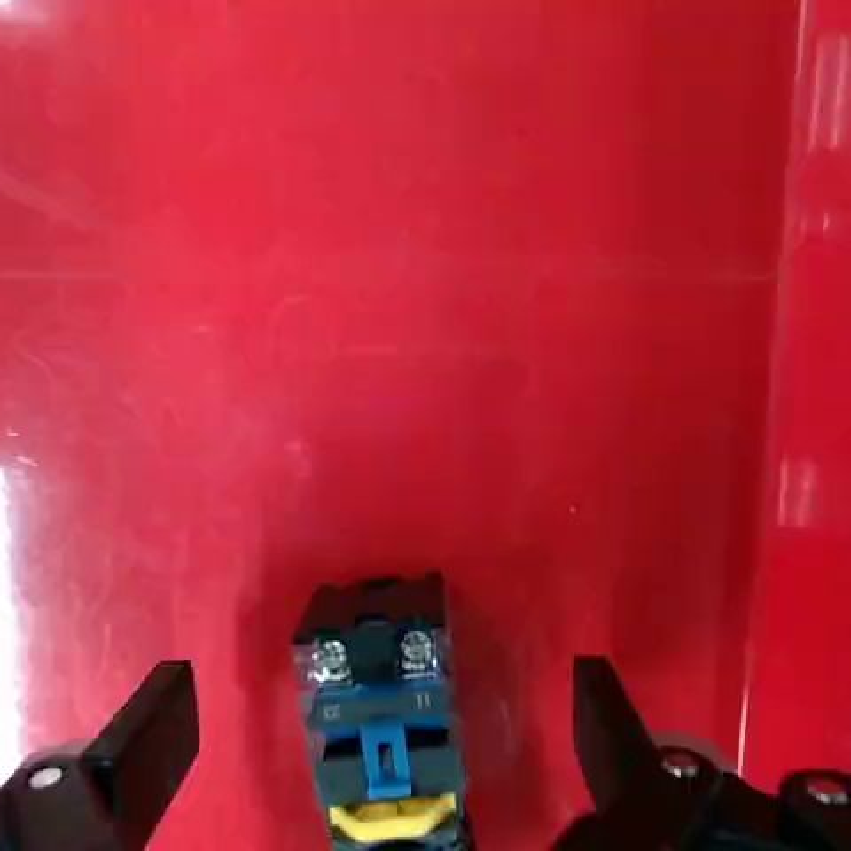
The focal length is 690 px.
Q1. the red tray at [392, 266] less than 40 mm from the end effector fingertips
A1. No.

